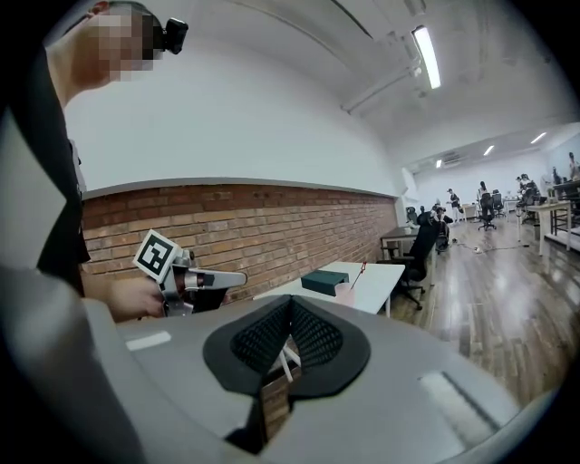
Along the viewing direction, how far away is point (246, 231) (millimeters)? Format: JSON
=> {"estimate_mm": 791}
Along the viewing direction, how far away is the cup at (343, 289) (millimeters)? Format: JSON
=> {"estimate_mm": 496}
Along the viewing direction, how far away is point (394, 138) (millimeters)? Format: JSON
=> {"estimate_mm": 2296}
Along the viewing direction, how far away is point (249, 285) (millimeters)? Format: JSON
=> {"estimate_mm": 759}
